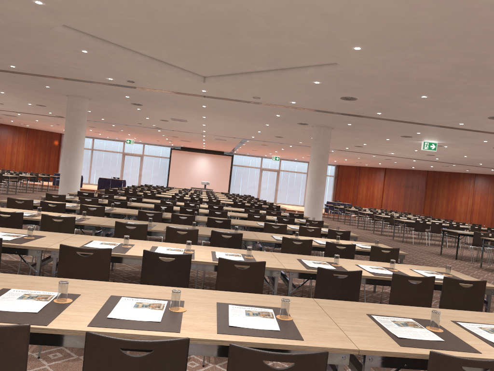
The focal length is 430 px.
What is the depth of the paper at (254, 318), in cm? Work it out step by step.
Endpoints: (228, 315), (276, 320)
Actual size ≈ 29.0 cm
Size in the image = √((276 − 228)² + (320 − 315)²) = 48 px
Depth = focal length × actual size ÷ size in the image = 430 × 29.0 ÷ 48 = 259.8 cm
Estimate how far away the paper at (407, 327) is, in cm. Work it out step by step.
Endpoints: (372, 316), (443, 340)
Actual size ≈ 46.9 cm
Size in the image = √((443 − 372)² + (340 − 316)²) = 75 px
Depth = focal length × actual size ÷ size in the image = 430 × 46.9 ÷ 75 = 268.9 cm
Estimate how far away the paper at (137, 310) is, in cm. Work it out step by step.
Endpoints: (107, 317), (167, 302)
Actual size ≈ 36.1 cm
Size in the image = √((167 − 107)² + (317 − 302)²) = 62 px
Depth = focal length × actual size ÷ size in the image = 430 × 36.1 ÷ 62 = 250.4 cm
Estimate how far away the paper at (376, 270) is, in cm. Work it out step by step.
Endpoints: (356, 264), (392, 273)
Actual size ≈ 41.3 cm
Size in the image = √((392 − 356)² + (273 − 264)²) = 37 px
Depth = focal length × actual size ÷ size in the image = 430 × 41.3 ÷ 37 = 480.0 cm
